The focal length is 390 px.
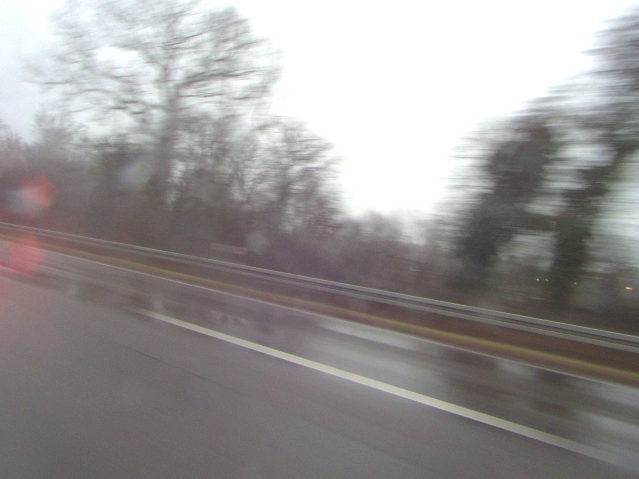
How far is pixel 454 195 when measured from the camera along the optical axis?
3066 cm

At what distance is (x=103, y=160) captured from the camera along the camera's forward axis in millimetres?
28796

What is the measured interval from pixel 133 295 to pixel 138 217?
27197 millimetres

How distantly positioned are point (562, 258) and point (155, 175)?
1169 inches

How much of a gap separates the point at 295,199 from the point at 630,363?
37474mm

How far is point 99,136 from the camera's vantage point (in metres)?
27.8

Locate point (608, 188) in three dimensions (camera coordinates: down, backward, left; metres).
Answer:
(-2.44, -20.24, -14.44)

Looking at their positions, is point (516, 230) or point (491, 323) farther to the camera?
point (516, 230)

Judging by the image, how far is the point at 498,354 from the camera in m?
8.12

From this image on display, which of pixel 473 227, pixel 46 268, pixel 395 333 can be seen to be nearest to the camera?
pixel 46 268

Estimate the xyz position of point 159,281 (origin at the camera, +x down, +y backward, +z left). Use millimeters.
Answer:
(1291, -12444, 5129)

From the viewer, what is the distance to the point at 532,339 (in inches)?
500

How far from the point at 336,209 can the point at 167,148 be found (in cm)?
1626

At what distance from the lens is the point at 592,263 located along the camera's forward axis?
19.0 metres

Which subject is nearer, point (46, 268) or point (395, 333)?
point (46, 268)

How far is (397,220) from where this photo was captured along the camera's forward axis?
56.1m

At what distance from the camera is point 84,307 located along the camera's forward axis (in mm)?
6968

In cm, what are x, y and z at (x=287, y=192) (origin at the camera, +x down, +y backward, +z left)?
(-589, -5117, 413)

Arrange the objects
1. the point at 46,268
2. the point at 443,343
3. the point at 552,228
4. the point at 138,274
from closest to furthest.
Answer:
the point at 46,268 → the point at 443,343 → the point at 138,274 → the point at 552,228

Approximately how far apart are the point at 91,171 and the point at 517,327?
29.0m

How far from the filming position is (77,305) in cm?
710

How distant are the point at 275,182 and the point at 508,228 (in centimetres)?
2689

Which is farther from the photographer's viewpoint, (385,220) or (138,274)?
(385,220)
